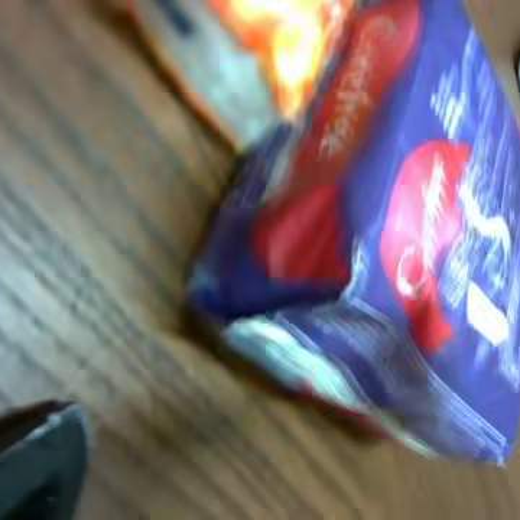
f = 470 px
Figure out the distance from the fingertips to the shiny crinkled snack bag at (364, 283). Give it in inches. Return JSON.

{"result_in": 1.3}

